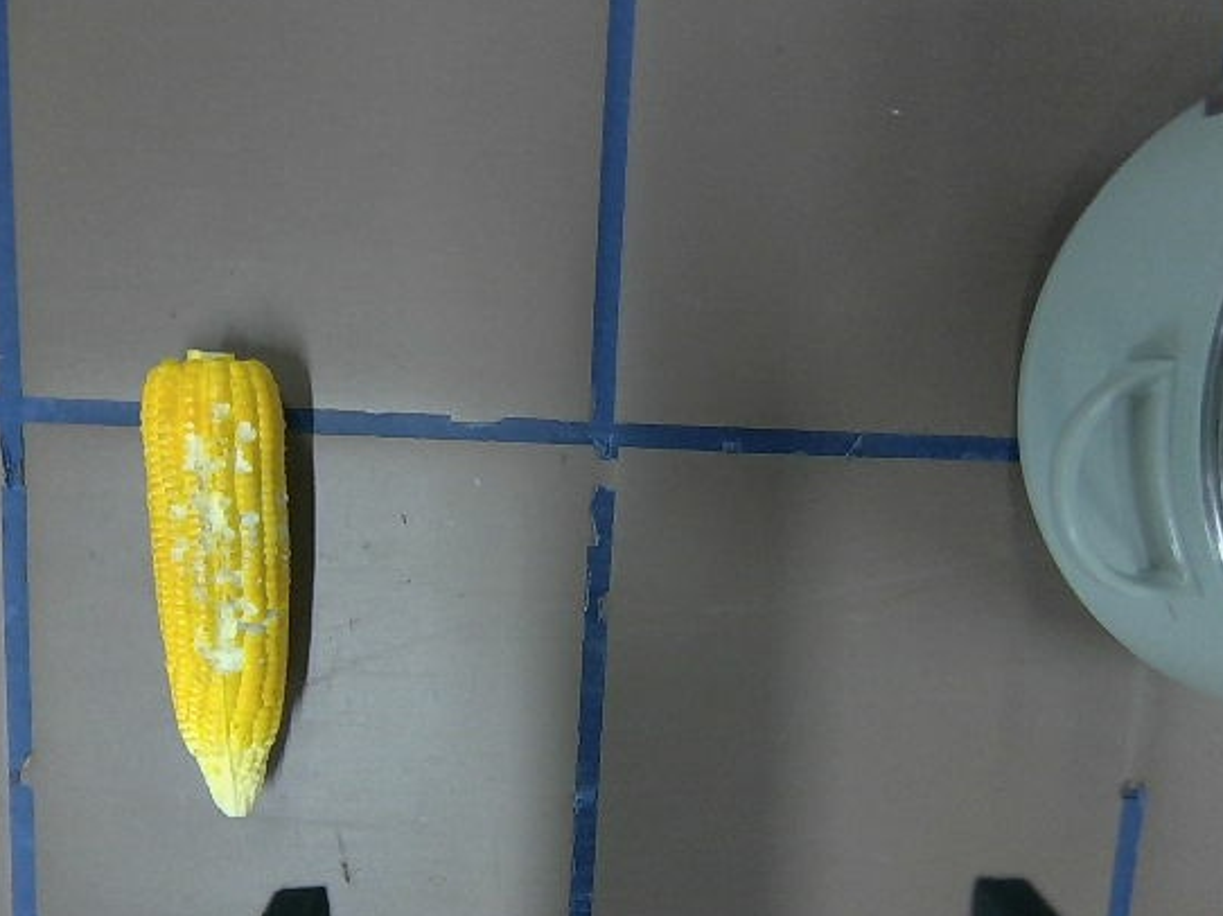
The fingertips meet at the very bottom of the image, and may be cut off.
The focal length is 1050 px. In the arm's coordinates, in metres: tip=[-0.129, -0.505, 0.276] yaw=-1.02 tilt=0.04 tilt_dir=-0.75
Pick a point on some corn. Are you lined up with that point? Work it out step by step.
Corn: pixel (210, 420)
Where the gripper would land: (573, 600)
Offset right in the image ≈ -0.131 m
Offset up in the image ≈ 0.077 m
Image right, in the arm's axes = (cos(yaw), sin(yaw)) = (cos(-1.02), sin(-1.02)) = (0.523, -0.852)
Image up, in the arm's axes = (-sin(yaw), cos(yaw)) = (0.852, 0.523)
Move = offset right × image right + offset up × image up = -0.131 × (0.523, -0.852) + 0.077 × (0.852, 0.523) = (-0.003, 0.152) m
Target = tip + move = (-0.129, -0.505) + (-0.003, 0.152) = (-0.132, -0.353) m
Length of the move = √((-0.003)² + 0.152²) = 0.152 m
Lined up (within 0.02 m)? 0.152 ≥ 0.02, so no
